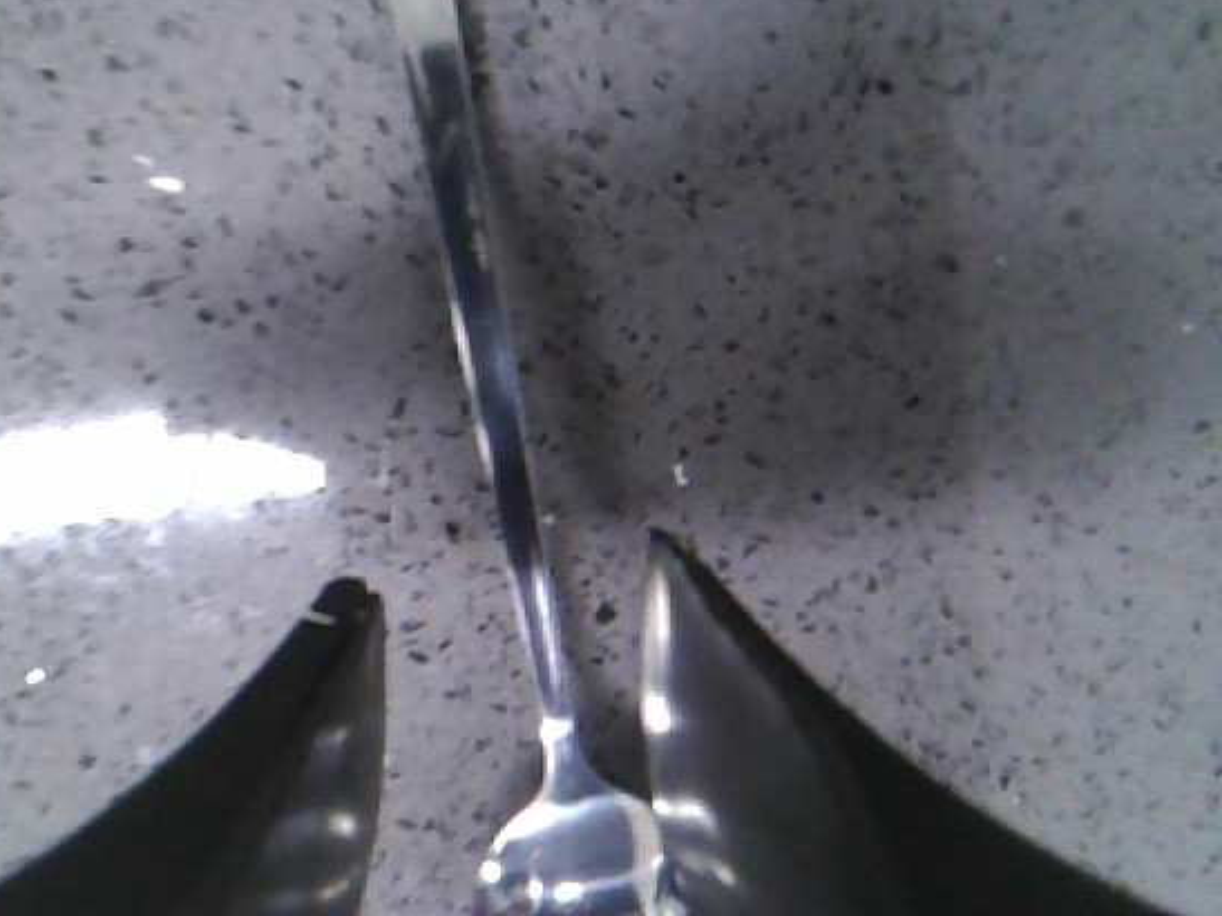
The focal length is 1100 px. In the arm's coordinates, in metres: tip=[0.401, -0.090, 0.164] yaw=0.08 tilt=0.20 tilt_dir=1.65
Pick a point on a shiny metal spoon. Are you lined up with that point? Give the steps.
Shiny metal spoon: pixel (579, 850)
Spot straight below the gripper: (524, 517)
Error right in the picture ~ 0.008 m
Error up in the picture ~ -0.055 m
Picture right, in the arm's axes = (cos(yaw), sin(yaw)) = (cos(0.08), sin(0.08)) = (0.997, 0.080)
Picture up, in the arm's axes = (-sin(yaw), cos(yaw)) = (-0.080, 0.997)
Move = error right * picture right + error up * picture up = 0.008 * (0.997, 0.080) + (-0.055) * (-0.080, 0.997) = (0.012, -0.054) m
Target = tip + move = (0.401, -0.090) + (0.012, -0.054) = (0.413, -0.144) m
Length of the move = sqrt(0.012**2 + (-0.054)**2) = 0.055 m
Lined up (within 0.02 m)? 0.055 >= 0.02, so no
